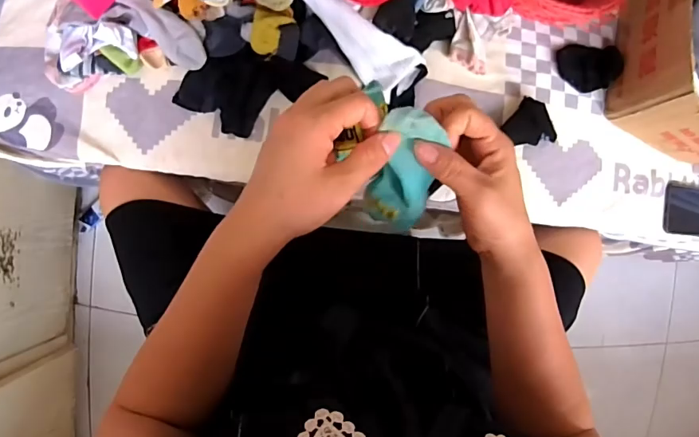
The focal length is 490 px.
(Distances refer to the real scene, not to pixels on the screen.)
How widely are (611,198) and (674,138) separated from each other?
132mm

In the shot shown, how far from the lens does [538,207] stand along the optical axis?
0.650 metres

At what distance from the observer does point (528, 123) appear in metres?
0.621

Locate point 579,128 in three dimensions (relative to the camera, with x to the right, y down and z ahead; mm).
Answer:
(335, -127, 653)

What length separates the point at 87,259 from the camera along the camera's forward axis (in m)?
1.010

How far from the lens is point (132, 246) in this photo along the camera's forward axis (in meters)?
0.619

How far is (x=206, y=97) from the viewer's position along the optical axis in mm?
581

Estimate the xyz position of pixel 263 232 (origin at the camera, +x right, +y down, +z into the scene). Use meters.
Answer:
(-0.057, 0.010, 0.324)

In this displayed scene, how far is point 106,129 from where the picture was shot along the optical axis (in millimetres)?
590

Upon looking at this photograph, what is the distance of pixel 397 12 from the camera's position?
0.560 metres

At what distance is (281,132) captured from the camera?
323mm

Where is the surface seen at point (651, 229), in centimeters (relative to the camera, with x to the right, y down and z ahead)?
(47.6, 2.4, 67.1)

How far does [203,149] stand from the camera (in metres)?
0.621
